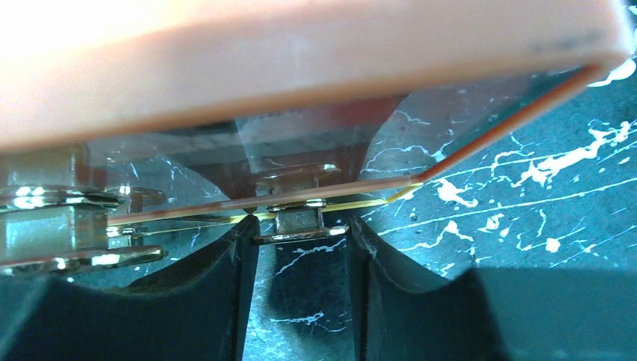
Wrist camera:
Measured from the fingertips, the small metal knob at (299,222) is 0.5 inches away.
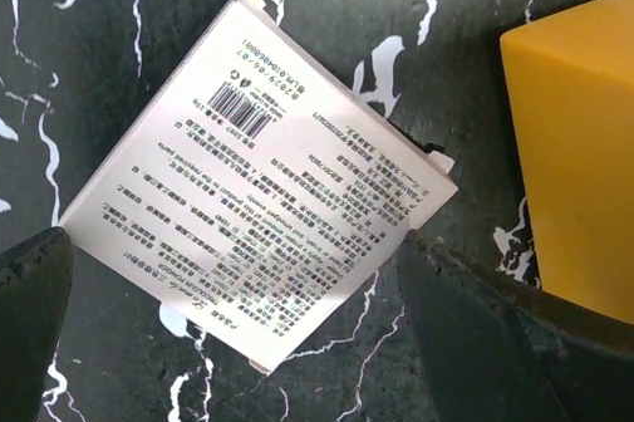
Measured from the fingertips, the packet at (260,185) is 0.7 inches away.
